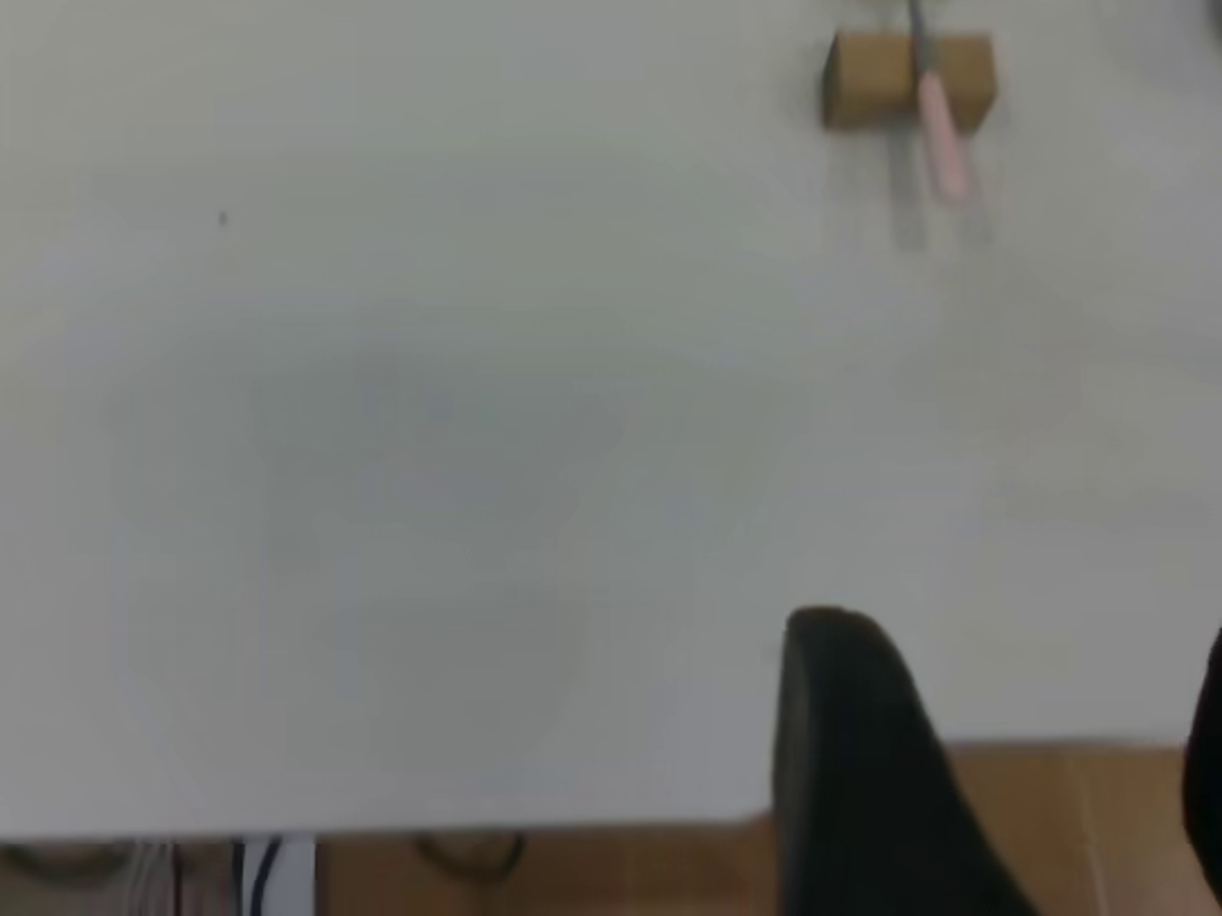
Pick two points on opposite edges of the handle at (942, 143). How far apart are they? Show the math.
True size ≈ 5.1 cm
Opposite edges: (925, 73), (957, 202)
Size in the image = sqrt((957 - 925)^2 + (202 - 73)^2) = 133 px
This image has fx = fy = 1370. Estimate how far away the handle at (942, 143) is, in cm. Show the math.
Depth = focal length * true size / size in the image = 1370 * 5.1 / 133 = 52.5 cm
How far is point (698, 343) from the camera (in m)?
0.526
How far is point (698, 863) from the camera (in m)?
1.354
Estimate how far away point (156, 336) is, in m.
0.530
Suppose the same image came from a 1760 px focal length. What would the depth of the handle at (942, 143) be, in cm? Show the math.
Depth = focal length * true size / size in the image = 1760 * 5.1 / 133 = 67.5 cm
